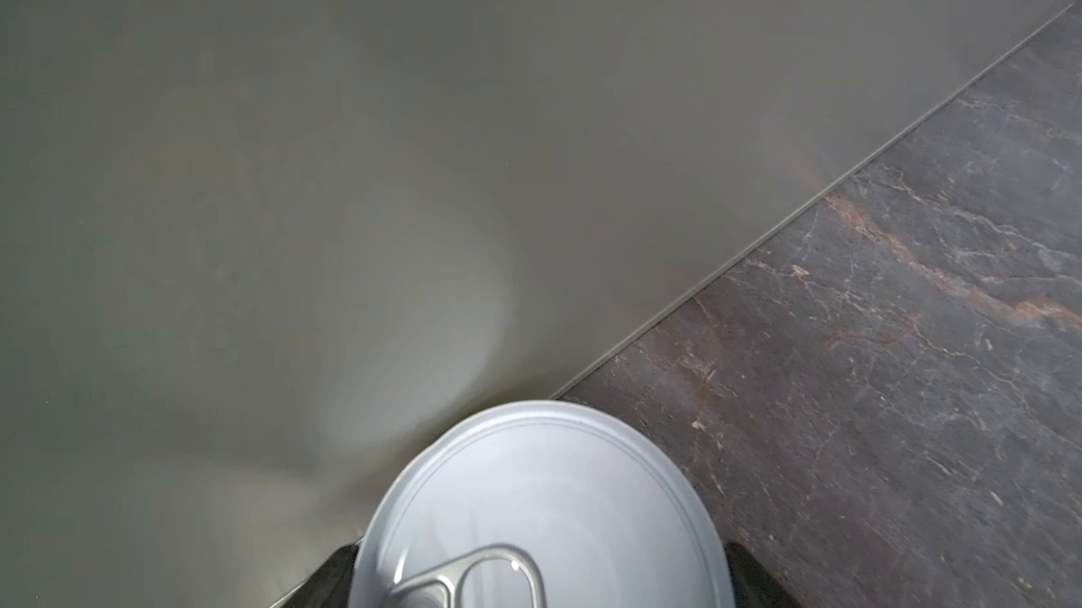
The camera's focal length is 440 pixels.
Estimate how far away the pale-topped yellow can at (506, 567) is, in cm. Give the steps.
True size ≈ 7.4 cm
Endpoints: (355, 567), (727, 567)
Size in pixels = 727 − 355 = 372 px
Distance = focal length × true size ÷ size in pixels = 440 × 7.4 ÷ 372 = 8.8 cm
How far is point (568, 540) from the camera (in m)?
0.094
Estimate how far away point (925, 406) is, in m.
0.164
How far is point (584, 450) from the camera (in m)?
0.102
